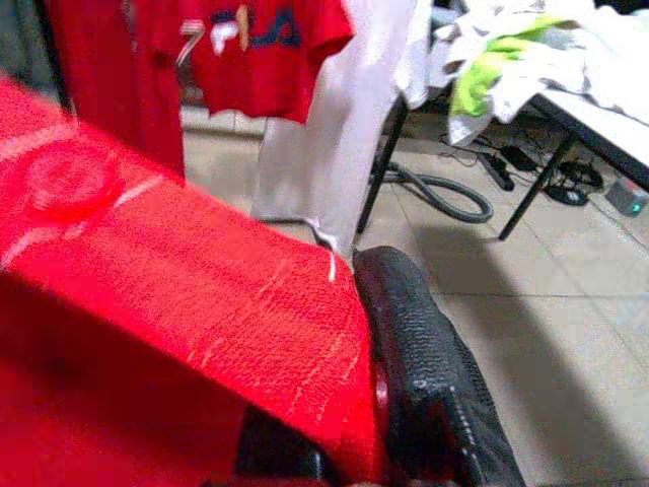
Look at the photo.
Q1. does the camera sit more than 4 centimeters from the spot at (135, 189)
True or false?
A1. true

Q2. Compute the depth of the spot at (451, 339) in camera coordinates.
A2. 6.4 centimeters

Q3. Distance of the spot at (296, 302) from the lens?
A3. 6.3 centimeters

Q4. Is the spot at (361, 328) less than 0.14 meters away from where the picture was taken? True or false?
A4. true

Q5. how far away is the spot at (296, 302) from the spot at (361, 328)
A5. 1.1 centimeters

